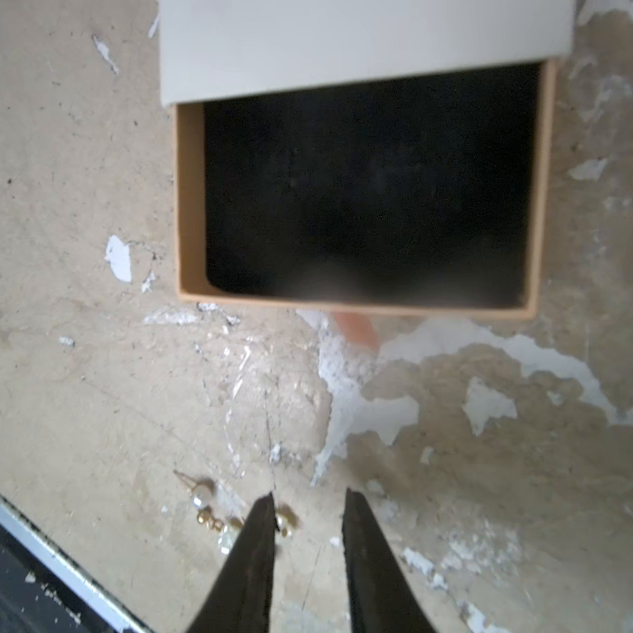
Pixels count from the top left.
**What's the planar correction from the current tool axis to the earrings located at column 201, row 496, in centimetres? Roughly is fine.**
Left by 4 cm, then down by 3 cm.

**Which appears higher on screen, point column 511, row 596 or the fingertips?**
The fingertips.

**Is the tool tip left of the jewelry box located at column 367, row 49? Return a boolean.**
True

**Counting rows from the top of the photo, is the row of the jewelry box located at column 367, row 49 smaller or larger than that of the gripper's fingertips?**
Smaller.

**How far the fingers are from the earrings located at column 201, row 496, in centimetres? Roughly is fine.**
6 cm.

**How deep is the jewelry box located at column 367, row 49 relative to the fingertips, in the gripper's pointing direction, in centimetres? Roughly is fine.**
3 cm.

